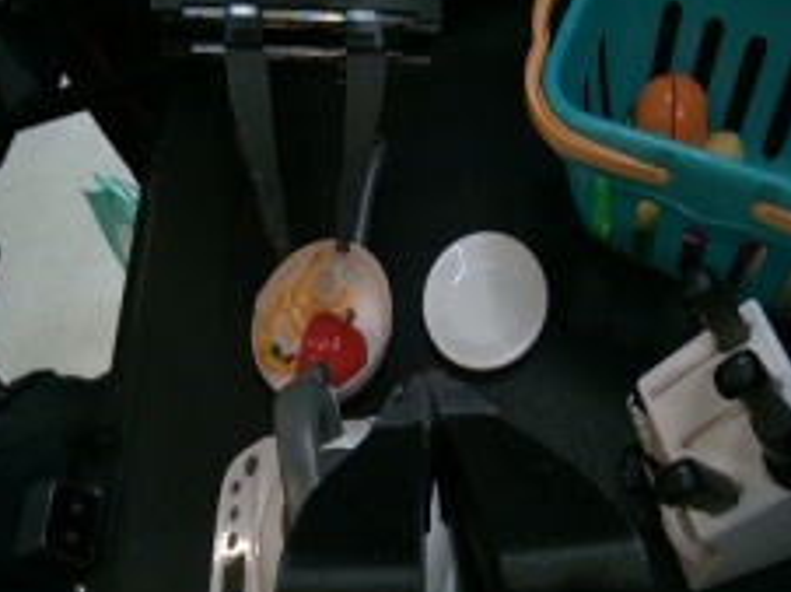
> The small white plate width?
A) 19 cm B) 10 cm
B
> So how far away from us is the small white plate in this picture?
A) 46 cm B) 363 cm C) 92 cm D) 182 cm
A
